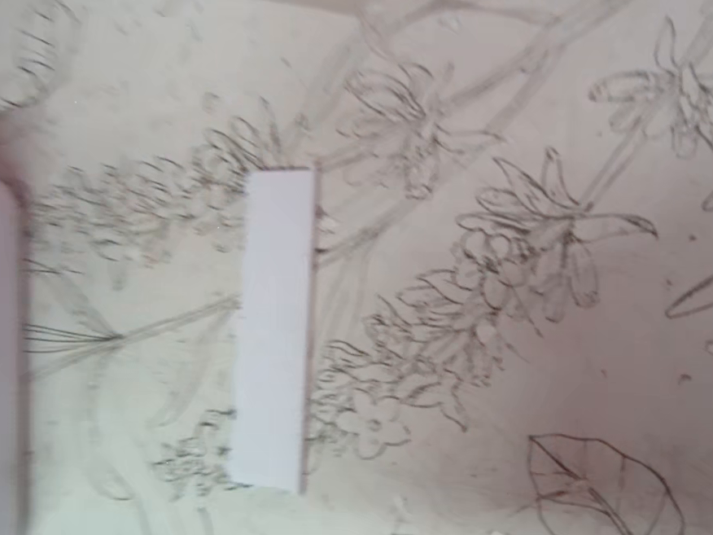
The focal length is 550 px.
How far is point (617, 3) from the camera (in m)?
0.165
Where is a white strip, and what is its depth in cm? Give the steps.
Location: (278, 208)
Edge pixels: (234, 327), (309, 331)
Apparent size = √((309 − 234)² + (331 − 327)²) = 75 px
Real size ≈ 2.6 cm
Distance from the camera = focal length × real size / apparent size = 550 × 2.6 / 75 = 19.1 cm
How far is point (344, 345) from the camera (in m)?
0.175
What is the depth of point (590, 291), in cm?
15.7
